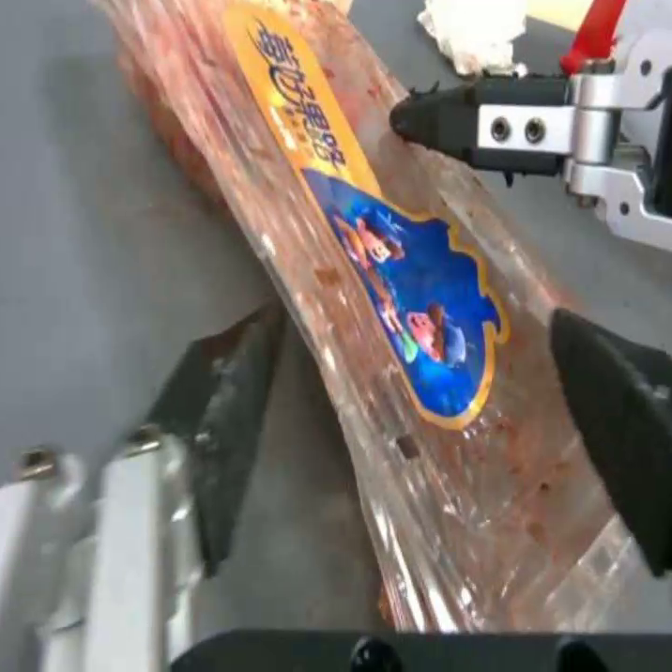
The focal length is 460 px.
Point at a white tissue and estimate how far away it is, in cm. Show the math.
Position in the image: (473, 30)
Opposite edges: (431, 35), (517, 35)
Span in pixels = 517 - 431 = 86 px
Actual span ≈ 5.4 cm
Distance from the camera = focal length · actual span / span in pixels = 460 · 5.4 / 86 = 28.9 cm
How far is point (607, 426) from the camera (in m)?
0.100
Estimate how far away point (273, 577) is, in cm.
10.2
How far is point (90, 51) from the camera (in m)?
0.173
